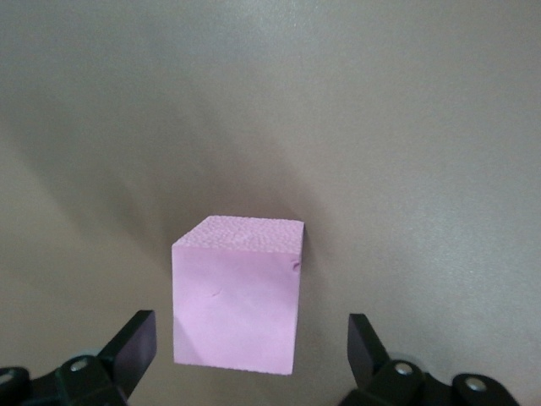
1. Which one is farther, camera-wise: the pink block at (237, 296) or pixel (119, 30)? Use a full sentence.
Of the pink block at (237, 296) and pixel (119, 30), the one sitting further away is pixel (119, 30).
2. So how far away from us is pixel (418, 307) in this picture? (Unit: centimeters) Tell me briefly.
Pixel (418, 307) sits 20.4 cm from the camera.
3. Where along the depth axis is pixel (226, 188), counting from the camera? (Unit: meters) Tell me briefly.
Along the camera's viewing axis, pixel (226, 188) is 0.204 m out.
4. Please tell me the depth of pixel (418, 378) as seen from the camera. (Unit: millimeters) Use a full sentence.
In this image, the depth of pixel (418, 378) is roughly 100 mm.
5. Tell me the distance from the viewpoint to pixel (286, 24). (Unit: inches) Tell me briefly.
Measured from the camera, pixel (286, 24) is 7.2 in away.
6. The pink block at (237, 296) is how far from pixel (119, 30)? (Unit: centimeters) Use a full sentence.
In the real scene, pixel (119, 30) and the pink block at (237, 296) are separated by 17.0 cm, point to point.
